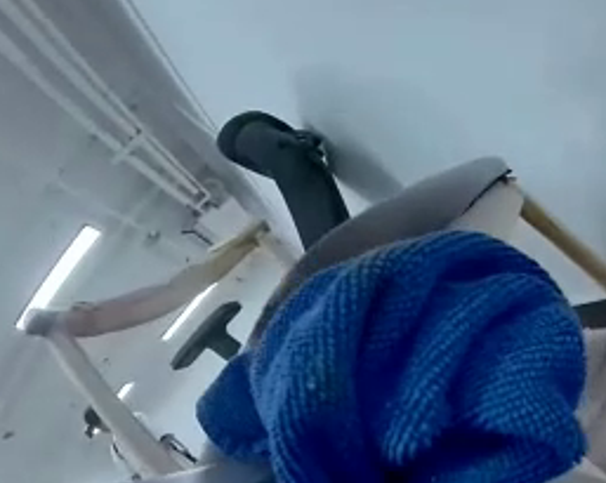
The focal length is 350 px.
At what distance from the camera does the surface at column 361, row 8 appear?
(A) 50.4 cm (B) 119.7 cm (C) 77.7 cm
(A) 50.4 cm
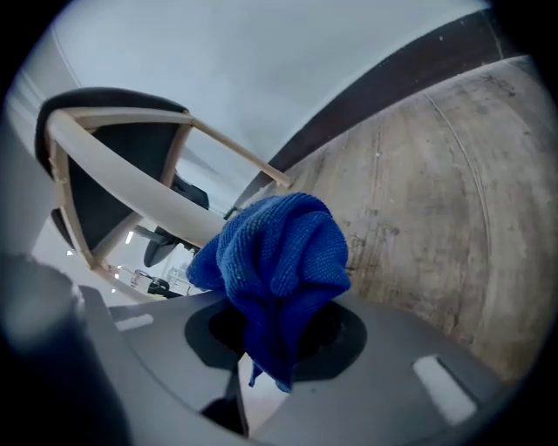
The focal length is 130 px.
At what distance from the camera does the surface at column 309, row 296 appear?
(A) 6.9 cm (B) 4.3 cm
(A) 6.9 cm
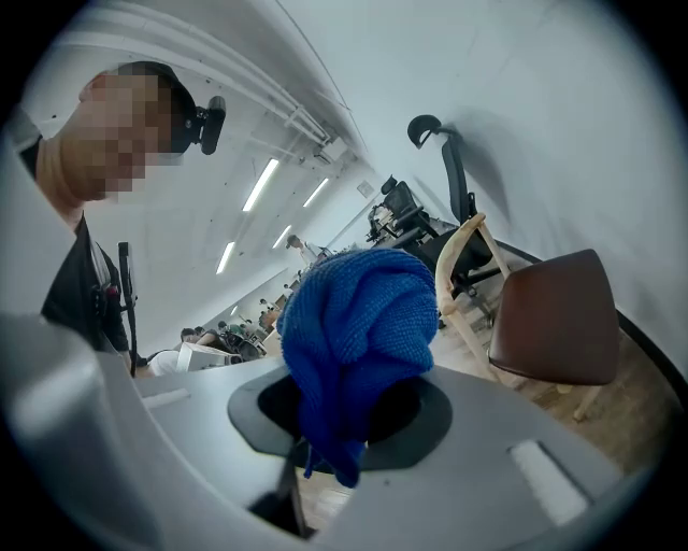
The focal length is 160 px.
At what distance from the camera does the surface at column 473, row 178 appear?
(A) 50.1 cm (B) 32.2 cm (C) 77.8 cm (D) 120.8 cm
(C) 77.8 cm
